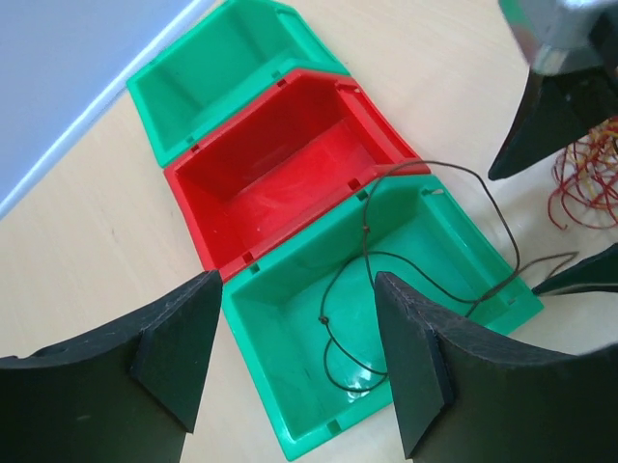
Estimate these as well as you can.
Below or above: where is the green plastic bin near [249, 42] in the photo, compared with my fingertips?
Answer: above
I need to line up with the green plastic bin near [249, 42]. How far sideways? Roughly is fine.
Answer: left: 0.06 metres
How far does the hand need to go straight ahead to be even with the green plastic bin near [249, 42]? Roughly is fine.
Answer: 0.32 metres
